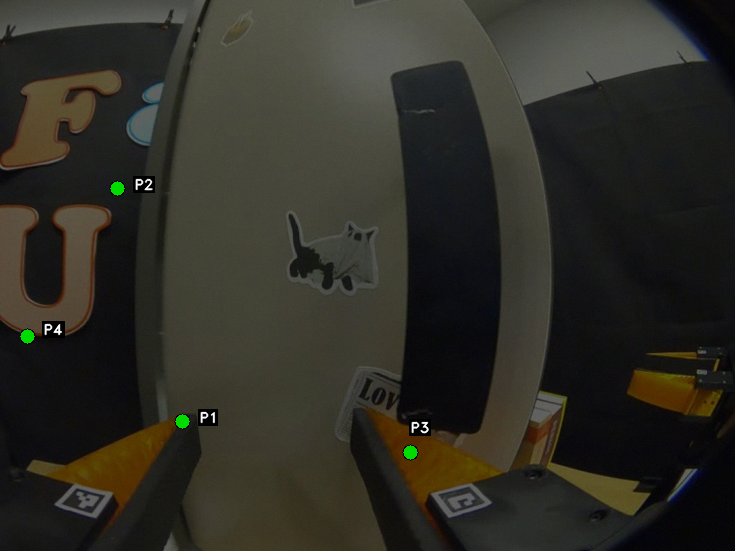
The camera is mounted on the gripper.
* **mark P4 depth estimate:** 37.9 centimetres
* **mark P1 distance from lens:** 11.9 centimetres
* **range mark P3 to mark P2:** 67.5 centimetres
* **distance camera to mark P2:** 48.6 centimetres
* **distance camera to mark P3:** 10.5 centimetres
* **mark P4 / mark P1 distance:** 62.2 centimetres
